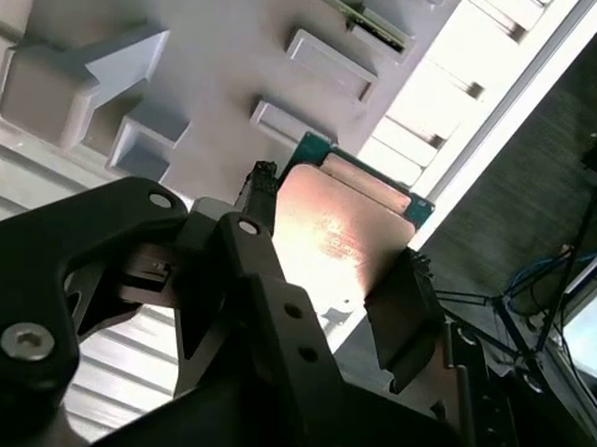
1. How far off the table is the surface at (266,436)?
about 0.274m
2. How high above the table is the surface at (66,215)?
about 0.244m
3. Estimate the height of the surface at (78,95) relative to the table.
about 0.140m
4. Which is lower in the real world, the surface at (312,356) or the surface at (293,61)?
the surface at (293,61)
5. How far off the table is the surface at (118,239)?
about 0.243m
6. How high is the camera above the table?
about 0.320m
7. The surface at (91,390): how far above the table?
about 0.000m
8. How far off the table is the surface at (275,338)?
about 0.261m
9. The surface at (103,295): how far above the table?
about 0.241m
